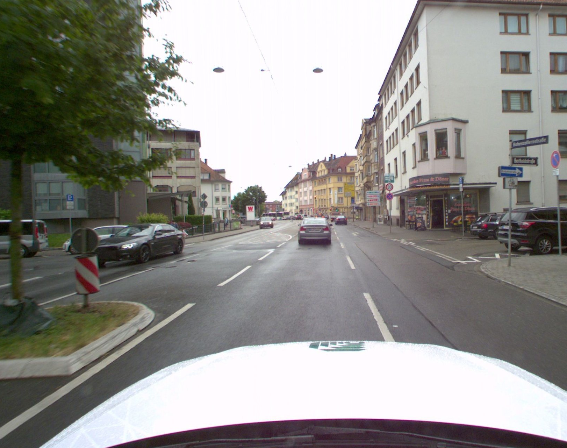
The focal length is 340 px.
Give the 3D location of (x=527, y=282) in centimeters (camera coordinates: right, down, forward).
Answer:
(529, 125, 667)

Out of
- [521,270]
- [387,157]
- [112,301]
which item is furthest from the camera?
[387,157]

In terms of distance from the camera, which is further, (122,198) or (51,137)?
(122,198)

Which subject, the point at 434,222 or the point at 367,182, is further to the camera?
the point at 367,182

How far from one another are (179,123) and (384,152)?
3835 centimetres

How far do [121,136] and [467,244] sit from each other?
14494 millimetres

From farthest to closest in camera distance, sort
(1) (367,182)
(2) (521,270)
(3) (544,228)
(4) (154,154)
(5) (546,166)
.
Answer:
1. (1) (367,182)
2. (5) (546,166)
3. (3) (544,228)
4. (2) (521,270)
5. (4) (154,154)

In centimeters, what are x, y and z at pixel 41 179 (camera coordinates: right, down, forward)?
(-1655, -311, 2645)

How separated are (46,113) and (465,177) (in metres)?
20.6

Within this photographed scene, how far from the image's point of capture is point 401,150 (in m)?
31.0

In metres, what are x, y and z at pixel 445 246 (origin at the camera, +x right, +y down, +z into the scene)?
(7.46, 1.01, 14.65)

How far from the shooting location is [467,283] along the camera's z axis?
692cm

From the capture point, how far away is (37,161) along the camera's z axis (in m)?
5.30

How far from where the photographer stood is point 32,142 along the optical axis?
4.98 meters

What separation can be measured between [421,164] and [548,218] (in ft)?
41.1

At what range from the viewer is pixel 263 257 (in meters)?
12.6

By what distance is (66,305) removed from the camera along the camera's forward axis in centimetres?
625

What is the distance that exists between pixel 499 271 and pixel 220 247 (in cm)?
1347

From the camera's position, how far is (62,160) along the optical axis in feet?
17.5

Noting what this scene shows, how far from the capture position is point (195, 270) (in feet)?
33.9

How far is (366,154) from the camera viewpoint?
53.7 meters

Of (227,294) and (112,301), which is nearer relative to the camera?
(112,301)

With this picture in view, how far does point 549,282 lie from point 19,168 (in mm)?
9376
